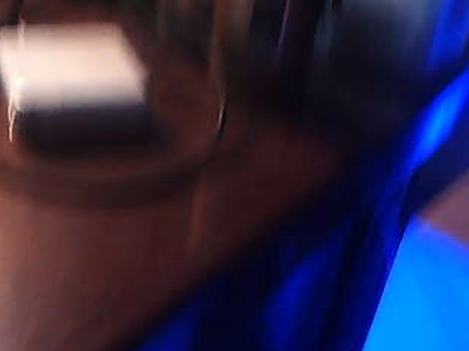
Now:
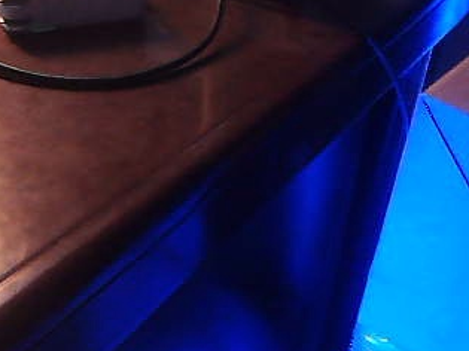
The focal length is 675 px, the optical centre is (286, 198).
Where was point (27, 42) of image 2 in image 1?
[36, 142]
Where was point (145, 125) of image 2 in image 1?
[145, 234]
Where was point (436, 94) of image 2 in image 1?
[426, 221]
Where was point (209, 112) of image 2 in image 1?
[207, 222]
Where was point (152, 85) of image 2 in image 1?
[154, 192]
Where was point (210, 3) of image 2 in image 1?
[213, 109]
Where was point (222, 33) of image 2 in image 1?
[223, 140]
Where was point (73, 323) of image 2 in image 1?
out of view
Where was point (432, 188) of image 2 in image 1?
[419, 308]
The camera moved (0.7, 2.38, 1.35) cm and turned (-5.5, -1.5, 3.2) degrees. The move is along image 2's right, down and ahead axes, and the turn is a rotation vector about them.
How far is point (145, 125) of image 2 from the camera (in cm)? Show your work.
In image 1: (145, 234)
Lens distortion: small
Corrected for the turn = (145, 234) rotated by (5.5, 1.5, -3.2) degrees = (164, 176)
Disparity in y = 176 - 125 = 51 px
Pixels from centre = 176 - 198 = -22 px
Depth = (focal length × move down - pixels from centre × move ahead) / disparity = (675 × 2.38 - (-22) × 1.35) / 51 = (1606.5 - (-29.7)) / 51 = 1636.2 / 51 = 32.1 cm
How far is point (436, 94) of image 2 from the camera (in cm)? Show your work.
In image 1: (426, 221)
Lens distortion: small
Corrected for the turn = (426, 221) rotated by (5.5, 1.5, -3.2) degrees = (444, 148)
Disparity in y = 148 - 94 = 54 px
Pixels from centre = 148 - 198 = -50 px
Depth = (focal length × move down - pixels from centre × move ahead) / disparity = (675 × 2.38 - (-50) × 1.35) / 54 = (1606.5 - (-67.5)) / 54 = 1674 / 54 = 31.0 cm
